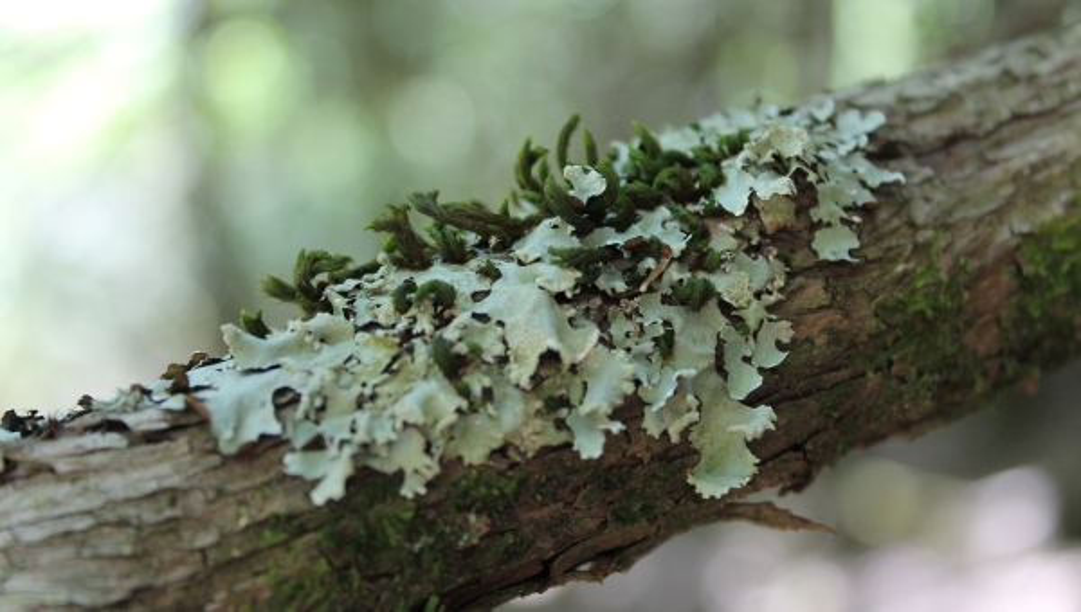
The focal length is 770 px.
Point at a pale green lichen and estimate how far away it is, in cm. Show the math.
Location: (530, 317)
Edges: (98, 404), (890, 180)
Span in pixels = √((890 - 98)² + (404 - 180)²) = 823 px
Physical span ≈ 10.0 cm
Depth = focal length × physical span / span in pixels = 770 × 10.0 / 823 = 9.4 cm
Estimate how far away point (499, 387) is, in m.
0.09
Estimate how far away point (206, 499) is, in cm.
7.8
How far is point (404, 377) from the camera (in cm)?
8.5
